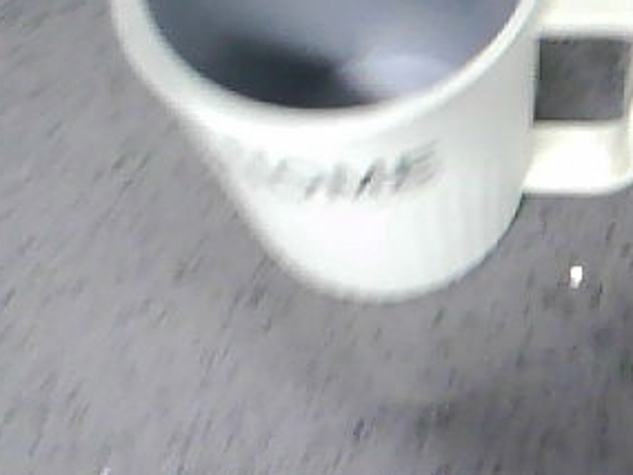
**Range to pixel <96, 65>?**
0.333 metres

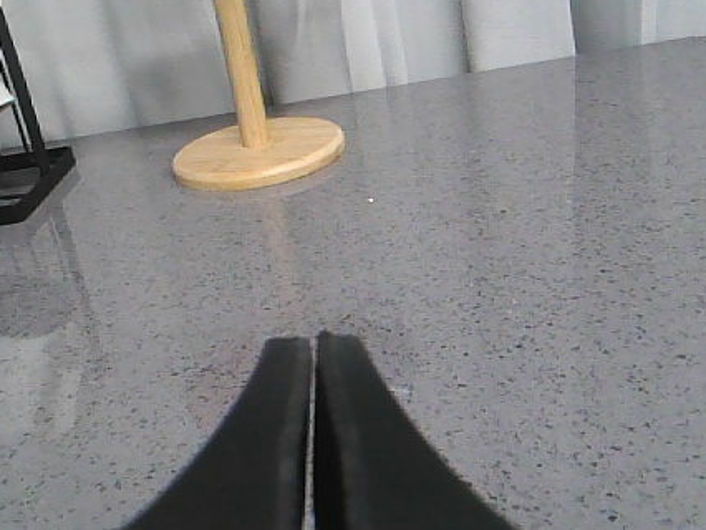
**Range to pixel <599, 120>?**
0.589 metres

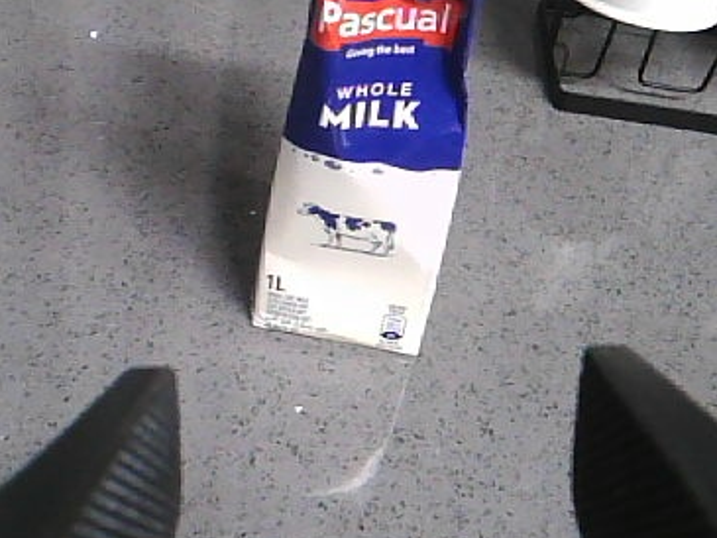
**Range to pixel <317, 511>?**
0.371 metres

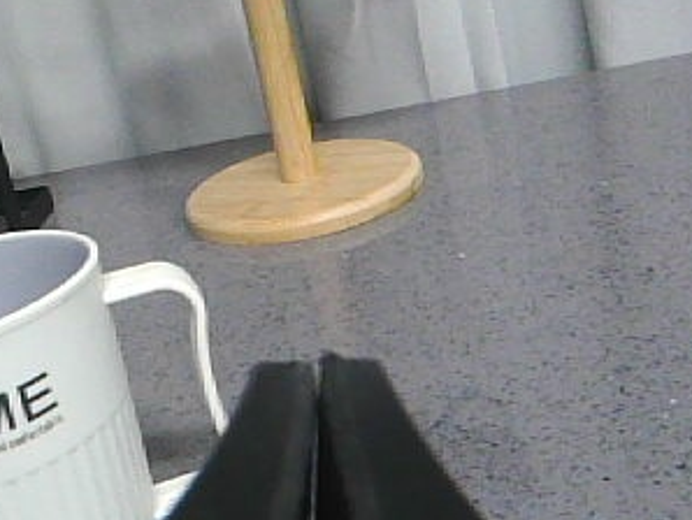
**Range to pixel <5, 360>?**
0.285 metres

